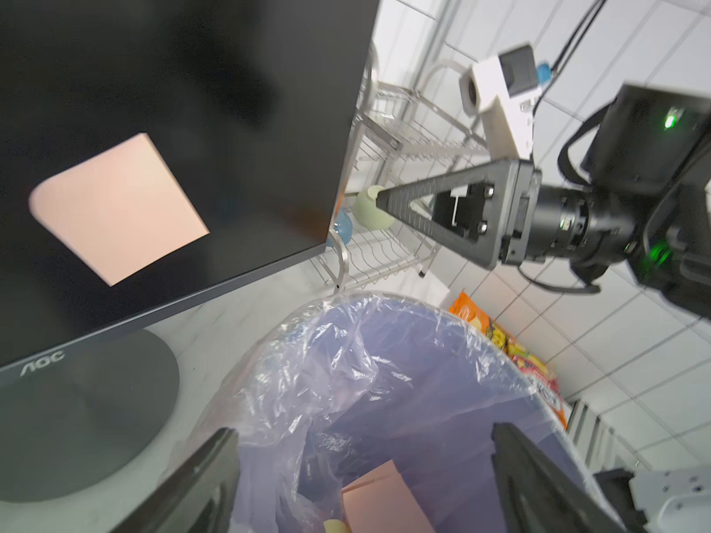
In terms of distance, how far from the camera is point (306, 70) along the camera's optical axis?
26.1 cm

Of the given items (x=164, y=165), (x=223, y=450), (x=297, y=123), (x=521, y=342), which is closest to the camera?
(x=223, y=450)

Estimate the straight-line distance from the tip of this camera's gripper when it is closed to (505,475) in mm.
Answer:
48

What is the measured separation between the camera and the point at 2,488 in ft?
0.926

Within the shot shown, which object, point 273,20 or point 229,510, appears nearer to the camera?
point 229,510

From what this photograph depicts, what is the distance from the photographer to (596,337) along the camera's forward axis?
0.620m

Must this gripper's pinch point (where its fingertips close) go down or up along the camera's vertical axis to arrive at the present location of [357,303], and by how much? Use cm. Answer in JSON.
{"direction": "up", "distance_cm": 2.3}

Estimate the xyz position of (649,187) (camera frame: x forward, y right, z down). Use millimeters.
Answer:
(196, 189, -48)

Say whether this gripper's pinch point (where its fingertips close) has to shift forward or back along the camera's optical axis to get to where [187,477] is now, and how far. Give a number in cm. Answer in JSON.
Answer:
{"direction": "back", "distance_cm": 2.4}

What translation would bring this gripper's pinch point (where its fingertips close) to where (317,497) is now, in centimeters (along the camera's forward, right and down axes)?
(22.1, -3.9, 17.9)

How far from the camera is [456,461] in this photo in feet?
0.966

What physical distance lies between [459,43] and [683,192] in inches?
24.52

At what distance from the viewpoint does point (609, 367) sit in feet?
2.030

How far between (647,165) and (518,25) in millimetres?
552

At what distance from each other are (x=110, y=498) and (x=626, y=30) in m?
0.913

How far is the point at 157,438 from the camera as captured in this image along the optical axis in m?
0.359

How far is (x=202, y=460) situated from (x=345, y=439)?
326 millimetres

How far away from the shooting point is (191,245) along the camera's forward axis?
0.253 metres

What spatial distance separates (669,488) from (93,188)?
61.2 centimetres

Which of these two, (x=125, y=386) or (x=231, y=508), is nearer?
(x=231, y=508)

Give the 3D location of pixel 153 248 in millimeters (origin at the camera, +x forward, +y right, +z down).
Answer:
(228, -156, -13)

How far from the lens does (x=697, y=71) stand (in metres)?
0.441

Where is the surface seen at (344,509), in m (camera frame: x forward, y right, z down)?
(0.304, -0.012, 0.232)

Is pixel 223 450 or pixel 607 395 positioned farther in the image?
pixel 607 395

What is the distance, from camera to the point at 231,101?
0.217 meters

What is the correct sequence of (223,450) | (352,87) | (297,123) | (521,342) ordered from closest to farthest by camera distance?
1. (223,450)
2. (297,123)
3. (352,87)
4. (521,342)

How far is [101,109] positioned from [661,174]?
339mm
